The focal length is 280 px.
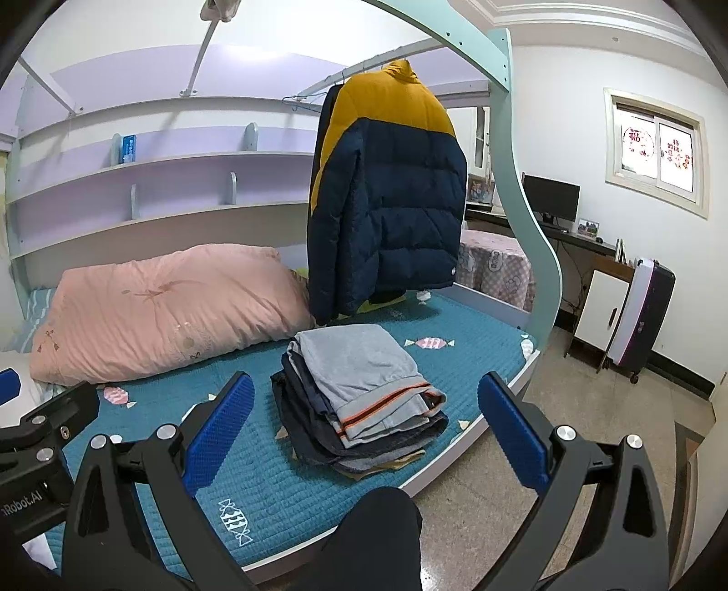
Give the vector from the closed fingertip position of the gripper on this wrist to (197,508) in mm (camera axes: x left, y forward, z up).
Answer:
(41, -86, -14)

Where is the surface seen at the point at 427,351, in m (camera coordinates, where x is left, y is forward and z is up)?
(-0.186, 0.809, -0.162)

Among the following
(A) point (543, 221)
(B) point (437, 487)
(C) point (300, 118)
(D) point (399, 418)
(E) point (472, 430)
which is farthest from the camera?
(A) point (543, 221)

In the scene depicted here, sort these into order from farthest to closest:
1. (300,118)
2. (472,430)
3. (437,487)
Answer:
(300,118)
(437,487)
(472,430)

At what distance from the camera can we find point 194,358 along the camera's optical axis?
0.634 metres

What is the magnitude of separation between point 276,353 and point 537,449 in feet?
2.517

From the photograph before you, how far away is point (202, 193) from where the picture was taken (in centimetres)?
101.0

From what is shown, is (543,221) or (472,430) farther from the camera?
(543,221)

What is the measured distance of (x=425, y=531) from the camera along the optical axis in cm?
59.6

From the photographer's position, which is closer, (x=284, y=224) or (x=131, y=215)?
(x=131, y=215)

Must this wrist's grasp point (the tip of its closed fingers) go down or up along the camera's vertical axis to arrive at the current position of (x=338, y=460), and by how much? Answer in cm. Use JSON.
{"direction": "down", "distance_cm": 22.9}

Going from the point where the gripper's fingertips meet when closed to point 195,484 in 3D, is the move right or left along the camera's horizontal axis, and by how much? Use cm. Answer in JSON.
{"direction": "left", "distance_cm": 5.0}

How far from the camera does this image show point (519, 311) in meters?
0.946

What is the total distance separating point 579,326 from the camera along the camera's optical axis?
4.513 feet

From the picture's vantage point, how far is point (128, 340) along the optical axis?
0.514 meters

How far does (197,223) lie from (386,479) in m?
1.160

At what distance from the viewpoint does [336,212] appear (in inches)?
24.63

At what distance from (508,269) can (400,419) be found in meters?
0.822

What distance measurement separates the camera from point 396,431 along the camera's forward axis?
17.42 inches

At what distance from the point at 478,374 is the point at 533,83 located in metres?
2.498

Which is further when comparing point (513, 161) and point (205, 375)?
point (513, 161)

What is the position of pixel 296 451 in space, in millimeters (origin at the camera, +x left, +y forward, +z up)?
(113, 410, -260)

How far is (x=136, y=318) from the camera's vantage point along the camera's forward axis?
0.545 meters

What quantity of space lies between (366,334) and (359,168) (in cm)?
37.5

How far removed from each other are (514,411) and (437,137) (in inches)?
34.18

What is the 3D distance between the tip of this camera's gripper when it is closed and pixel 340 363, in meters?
0.424

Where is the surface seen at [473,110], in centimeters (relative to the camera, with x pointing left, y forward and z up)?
(-86.0, 174.2, 146.3)
